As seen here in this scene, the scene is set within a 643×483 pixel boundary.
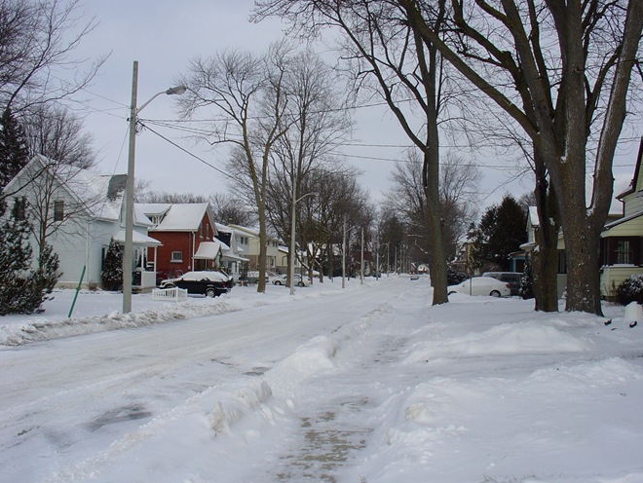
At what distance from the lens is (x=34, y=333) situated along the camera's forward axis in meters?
14.1

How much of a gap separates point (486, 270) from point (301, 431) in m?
60.4

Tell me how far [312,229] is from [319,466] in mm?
58218

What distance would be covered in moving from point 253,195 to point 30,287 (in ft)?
101

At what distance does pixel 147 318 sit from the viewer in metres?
19.0

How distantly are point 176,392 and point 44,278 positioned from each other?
14.1 metres

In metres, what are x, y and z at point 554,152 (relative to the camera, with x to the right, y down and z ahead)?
(5.10, -1.95, 13.34)

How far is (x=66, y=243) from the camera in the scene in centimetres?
3882

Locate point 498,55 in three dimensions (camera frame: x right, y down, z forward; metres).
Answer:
(4.69, -4.92, 16.26)

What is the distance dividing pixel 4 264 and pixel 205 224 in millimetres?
42643

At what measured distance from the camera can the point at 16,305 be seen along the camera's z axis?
1944 cm

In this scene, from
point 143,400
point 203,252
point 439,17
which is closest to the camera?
point 143,400

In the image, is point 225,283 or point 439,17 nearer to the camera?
point 439,17

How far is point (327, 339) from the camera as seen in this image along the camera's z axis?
13.0 meters

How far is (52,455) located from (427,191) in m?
20.5

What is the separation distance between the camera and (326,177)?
57163 millimetres

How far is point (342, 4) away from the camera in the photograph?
16946 millimetres

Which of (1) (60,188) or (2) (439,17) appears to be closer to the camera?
(2) (439,17)

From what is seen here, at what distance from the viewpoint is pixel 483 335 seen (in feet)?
39.3

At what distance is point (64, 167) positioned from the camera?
35.9m

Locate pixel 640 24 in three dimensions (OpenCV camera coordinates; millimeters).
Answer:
(6693, -4545, 12831)

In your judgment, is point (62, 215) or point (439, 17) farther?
point (62, 215)

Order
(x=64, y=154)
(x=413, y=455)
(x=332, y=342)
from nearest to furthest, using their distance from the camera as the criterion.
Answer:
(x=413, y=455) < (x=332, y=342) < (x=64, y=154)
